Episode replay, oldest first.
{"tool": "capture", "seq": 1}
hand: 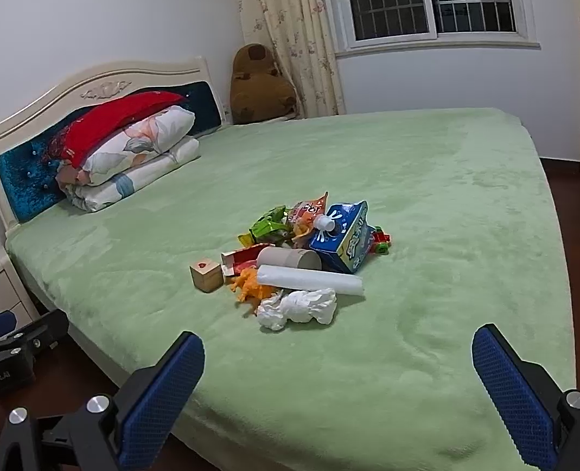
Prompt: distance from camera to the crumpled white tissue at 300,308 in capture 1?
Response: 351 millimeters

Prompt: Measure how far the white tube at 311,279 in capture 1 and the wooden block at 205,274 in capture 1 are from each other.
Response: 174 millimeters

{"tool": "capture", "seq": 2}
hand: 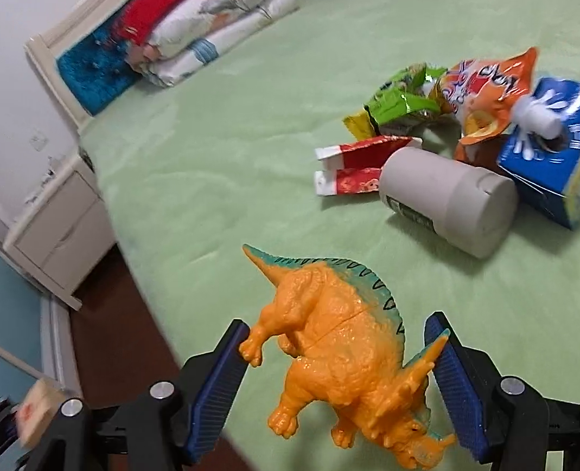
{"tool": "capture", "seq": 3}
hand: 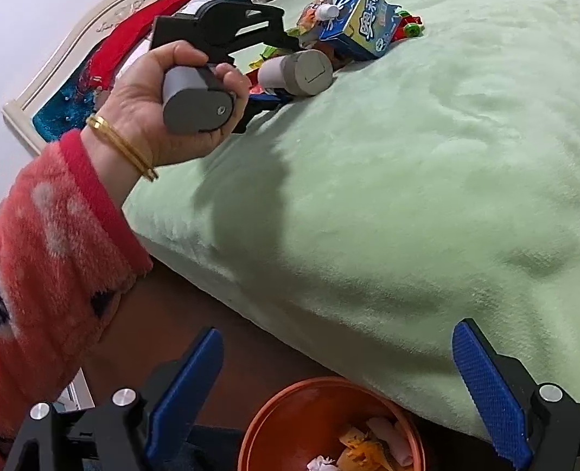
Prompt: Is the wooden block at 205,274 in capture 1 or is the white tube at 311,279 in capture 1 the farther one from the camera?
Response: The wooden block

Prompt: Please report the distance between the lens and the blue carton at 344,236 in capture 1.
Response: 410 millimeters

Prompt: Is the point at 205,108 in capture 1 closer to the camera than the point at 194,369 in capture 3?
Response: No

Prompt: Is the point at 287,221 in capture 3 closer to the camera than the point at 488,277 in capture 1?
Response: Yes

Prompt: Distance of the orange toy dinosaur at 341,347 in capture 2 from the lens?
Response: 92 millimeters

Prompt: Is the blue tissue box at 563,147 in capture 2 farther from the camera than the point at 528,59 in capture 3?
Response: No

